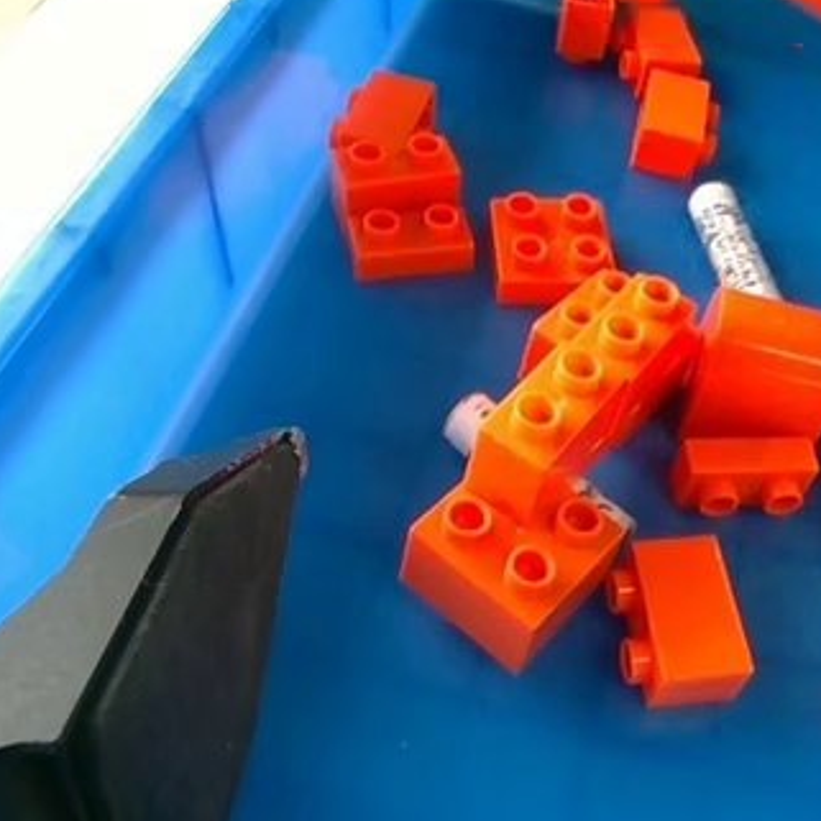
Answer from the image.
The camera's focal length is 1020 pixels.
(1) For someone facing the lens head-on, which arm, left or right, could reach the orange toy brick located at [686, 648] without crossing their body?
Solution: Left
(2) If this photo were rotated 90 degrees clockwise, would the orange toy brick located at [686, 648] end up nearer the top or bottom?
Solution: Bottom
